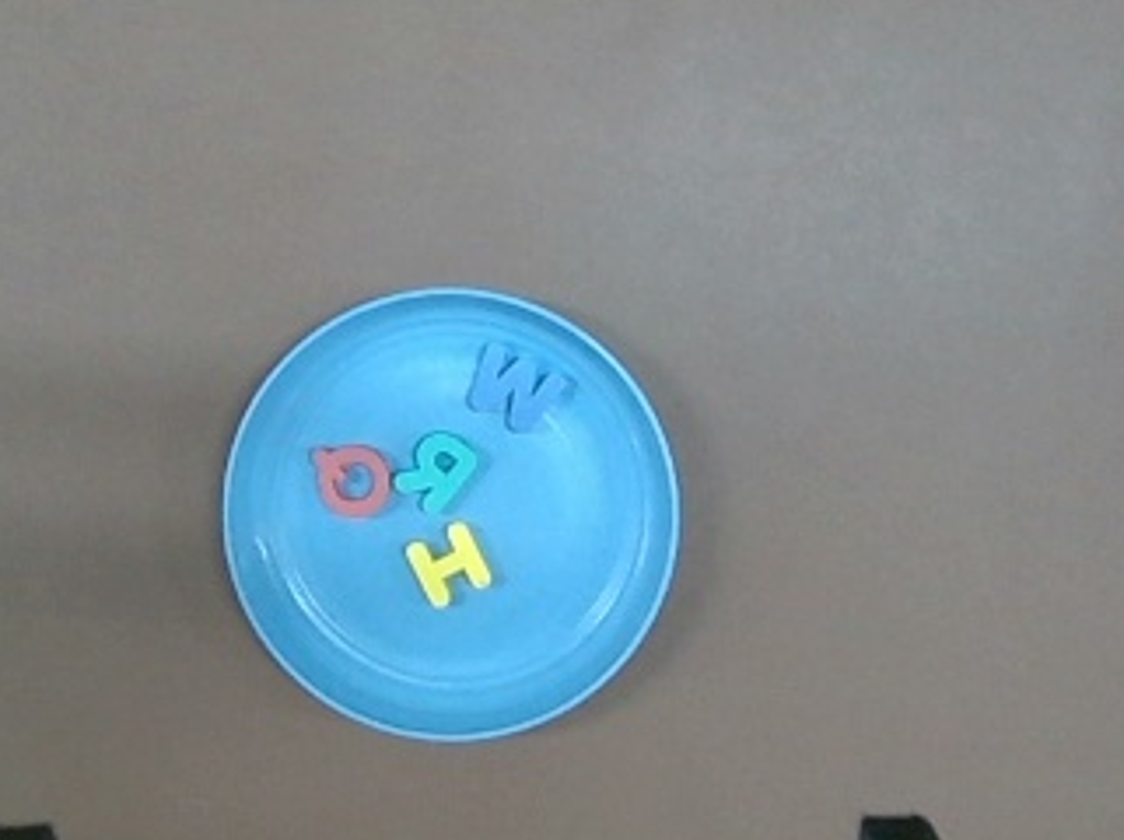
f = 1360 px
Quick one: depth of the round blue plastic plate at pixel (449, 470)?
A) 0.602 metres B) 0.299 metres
A
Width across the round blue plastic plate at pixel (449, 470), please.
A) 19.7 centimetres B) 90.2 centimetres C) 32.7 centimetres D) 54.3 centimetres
A
